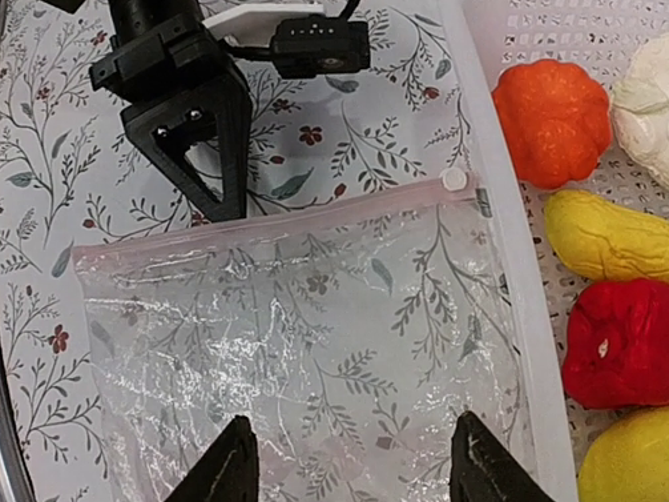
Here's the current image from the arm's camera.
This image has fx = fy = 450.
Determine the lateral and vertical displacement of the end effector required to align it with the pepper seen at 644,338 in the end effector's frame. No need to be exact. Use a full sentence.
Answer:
The in-plane displacement from the gripper axis to the pepper seen at 644,338 amounts to 0.14 metres right and 0.04 metres down.
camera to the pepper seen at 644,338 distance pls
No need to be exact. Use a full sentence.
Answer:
The camera sees the pepper seen at 644,338 at a depth of 0.17 metres.
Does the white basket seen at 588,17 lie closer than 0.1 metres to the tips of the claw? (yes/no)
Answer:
no
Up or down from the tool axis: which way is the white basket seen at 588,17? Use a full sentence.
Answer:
In gripper coordinates, pointing straight at the white basket seen at 588,17 requires the gripper to move up.
